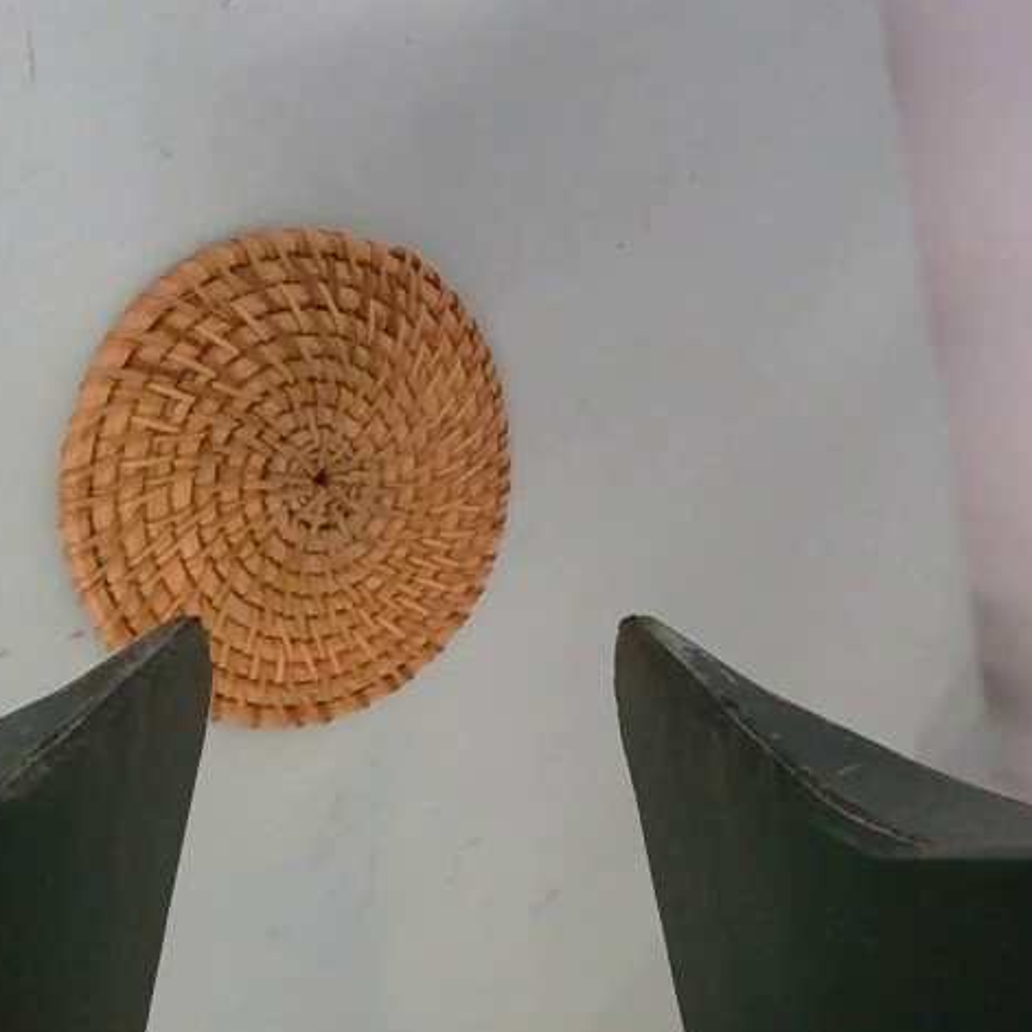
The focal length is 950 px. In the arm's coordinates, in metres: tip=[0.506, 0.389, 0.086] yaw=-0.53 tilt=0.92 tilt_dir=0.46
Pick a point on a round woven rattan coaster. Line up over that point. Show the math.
Round woven rattan coaster: pixel (285, 483)
Where the gripper would land: (243, 570)
Error right in the picture ~ 0.010 m
Error up in the picture ~ 0.018 m
Picture right, in the arm's axes = (cos(yaw), sin(yaw)) = (cos(-0.53), sin(-0.53)) = (0.863, -0.506)
Picture up, in the arm's axes = (-sin(yaw), cos(yaw)) = (0.506, 0.863)
Move = error right * picture right + error up * picture up = 0.010 * (0.863, -0.506) + 0.018 * (0.506, 0.863) = (0.018, 0.010) m
Target = tip + move = (0.506, 0.389) + (0.018, 0.010) = (0.524, 0.399) m
Length of the move = sqrt(0.018**2 + 0.010**2) = 0.021 m
Lined up already (within 0.02 m)? 0.021 >= 0.02, so no
